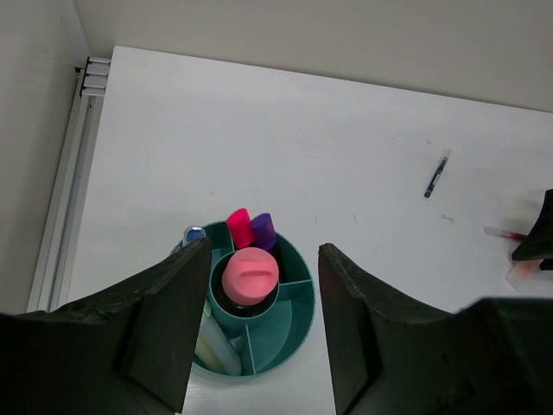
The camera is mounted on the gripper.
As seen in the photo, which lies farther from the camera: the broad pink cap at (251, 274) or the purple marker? The purple marker
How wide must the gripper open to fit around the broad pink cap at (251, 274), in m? 0.047m
